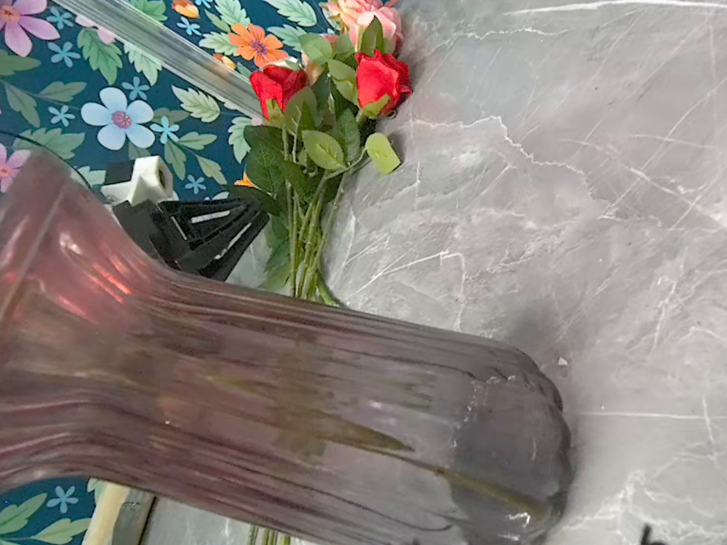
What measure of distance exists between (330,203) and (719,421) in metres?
0.445

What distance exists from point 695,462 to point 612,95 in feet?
0.660

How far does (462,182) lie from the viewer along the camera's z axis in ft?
1.320

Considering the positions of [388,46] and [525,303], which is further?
[388,46]

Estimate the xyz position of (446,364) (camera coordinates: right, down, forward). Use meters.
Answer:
(0.035, 0.034, 0.219)

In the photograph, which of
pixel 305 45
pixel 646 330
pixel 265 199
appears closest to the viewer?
pixel 646 330

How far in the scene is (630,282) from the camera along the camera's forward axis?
241 mm

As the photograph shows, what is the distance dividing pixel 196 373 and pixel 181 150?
0.812 meters

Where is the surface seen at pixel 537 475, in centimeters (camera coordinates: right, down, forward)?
(7.3, 7.9, 21.9)

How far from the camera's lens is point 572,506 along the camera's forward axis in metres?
0.228

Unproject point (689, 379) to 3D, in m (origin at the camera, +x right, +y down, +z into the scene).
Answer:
(0.132, 0.041, 0.199)

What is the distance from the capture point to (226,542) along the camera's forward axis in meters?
0.512

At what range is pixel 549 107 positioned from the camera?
34.5 centimetres

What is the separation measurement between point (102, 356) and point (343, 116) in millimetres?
425

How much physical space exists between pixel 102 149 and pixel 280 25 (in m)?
0.294

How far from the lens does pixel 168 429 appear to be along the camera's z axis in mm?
183

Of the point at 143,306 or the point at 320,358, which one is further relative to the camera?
the point at 320,358

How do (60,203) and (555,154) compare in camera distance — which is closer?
(60,203)

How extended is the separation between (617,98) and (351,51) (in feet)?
1.285

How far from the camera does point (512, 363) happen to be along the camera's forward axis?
0.792 ft

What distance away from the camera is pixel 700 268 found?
0.211 meters

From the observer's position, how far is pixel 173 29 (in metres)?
0.904

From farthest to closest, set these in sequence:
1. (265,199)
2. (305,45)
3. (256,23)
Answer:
(256,23) > (305,45) > (265,199)
